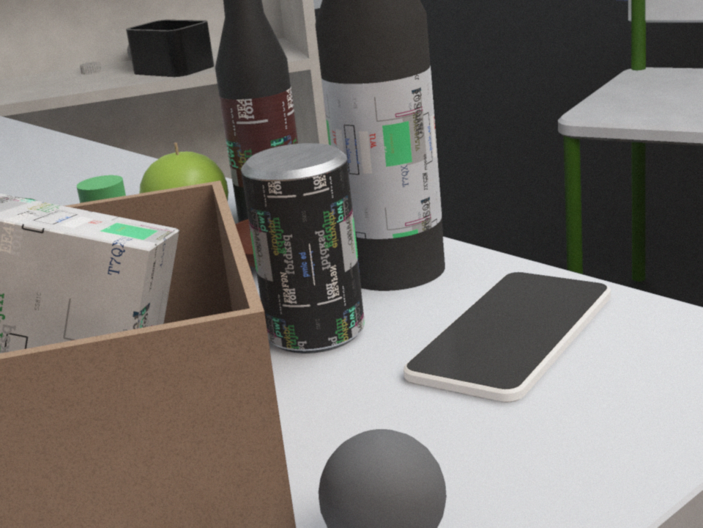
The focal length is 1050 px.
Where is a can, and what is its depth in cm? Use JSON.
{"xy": [304, 246], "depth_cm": 64.1}
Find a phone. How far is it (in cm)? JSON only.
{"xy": [508, 336], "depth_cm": 64.7}
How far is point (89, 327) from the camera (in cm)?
47.8
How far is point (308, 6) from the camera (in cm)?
173.0
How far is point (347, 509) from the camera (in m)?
0.448
